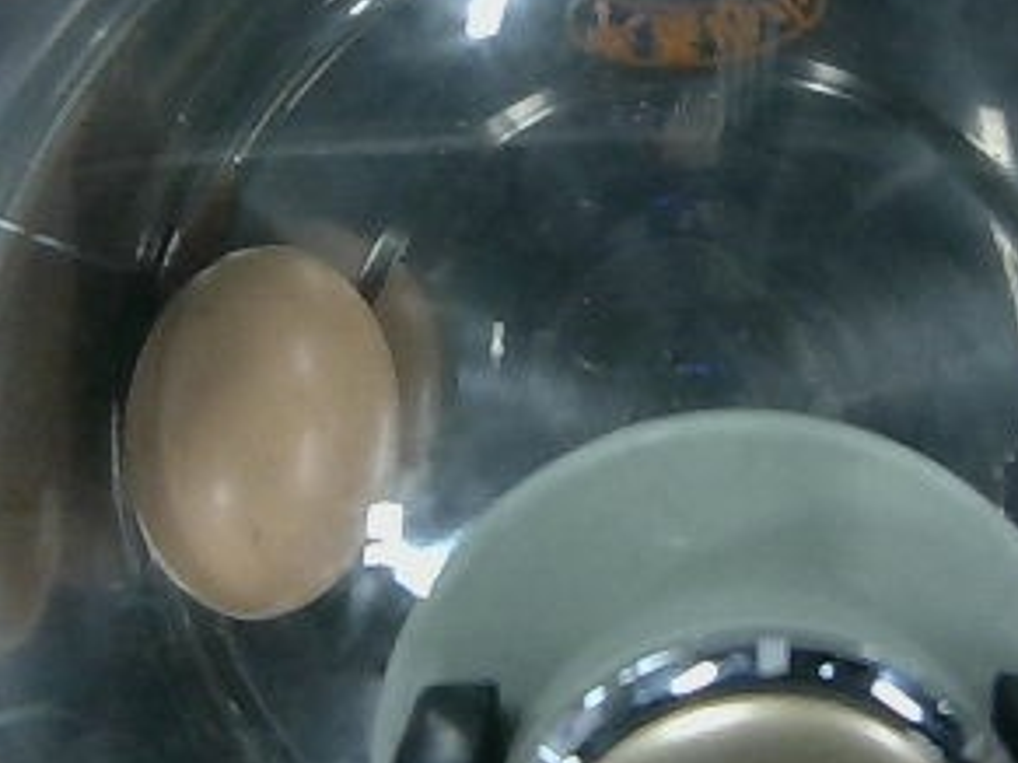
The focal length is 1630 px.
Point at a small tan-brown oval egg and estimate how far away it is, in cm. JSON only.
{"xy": [257, 425], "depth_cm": 24.9}
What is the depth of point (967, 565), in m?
0.158
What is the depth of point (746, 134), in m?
0.277
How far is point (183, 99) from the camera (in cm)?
23.4
